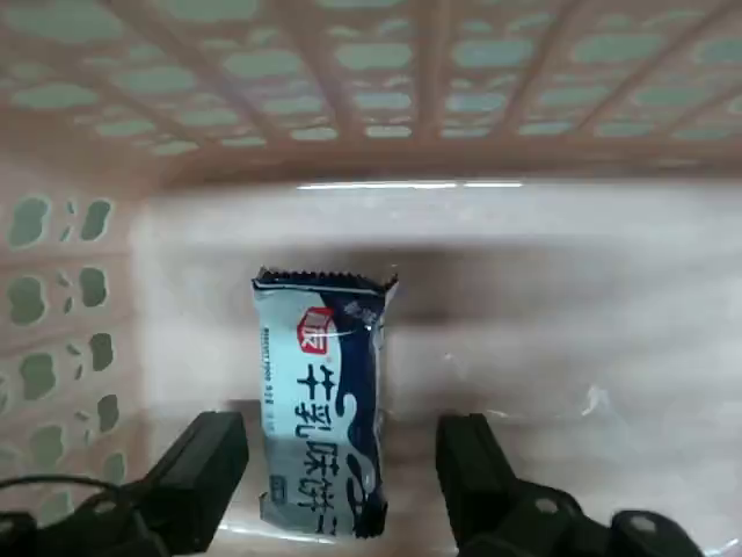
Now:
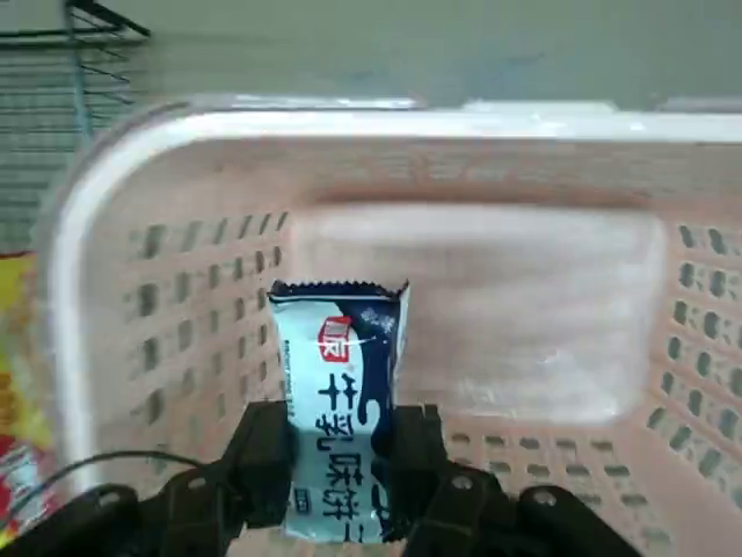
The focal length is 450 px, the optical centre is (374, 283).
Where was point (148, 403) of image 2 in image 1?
out of view
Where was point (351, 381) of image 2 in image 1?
moved
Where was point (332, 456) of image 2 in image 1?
moved
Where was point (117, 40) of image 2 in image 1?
out of view
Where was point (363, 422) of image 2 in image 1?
moved
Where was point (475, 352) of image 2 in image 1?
hidden
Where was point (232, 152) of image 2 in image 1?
out of view
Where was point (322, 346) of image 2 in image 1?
moved
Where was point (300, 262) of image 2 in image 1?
[154, 297]
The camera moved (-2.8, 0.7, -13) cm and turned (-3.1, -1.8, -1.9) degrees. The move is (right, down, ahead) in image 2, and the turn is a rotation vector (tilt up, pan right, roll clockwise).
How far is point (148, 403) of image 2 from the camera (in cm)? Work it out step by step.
Match in image 1: out of view, so can't triangulate
Depth by eye ~ 17.3 cm
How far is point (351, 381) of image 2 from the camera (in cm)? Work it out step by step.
Match in image 1: it moved, so can't triangulate
Depth by eye ~ 11.6 cm
